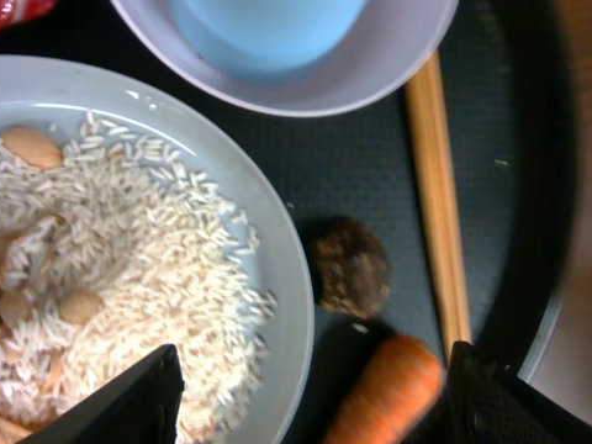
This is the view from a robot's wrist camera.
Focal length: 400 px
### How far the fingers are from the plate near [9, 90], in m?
approx. 0.134 metres

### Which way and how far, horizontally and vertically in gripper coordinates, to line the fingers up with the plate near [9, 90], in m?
0.102 metres to the left and 0.054 metres up

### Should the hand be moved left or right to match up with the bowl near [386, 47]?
right

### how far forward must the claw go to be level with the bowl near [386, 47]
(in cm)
approx. 8.2 centimetres

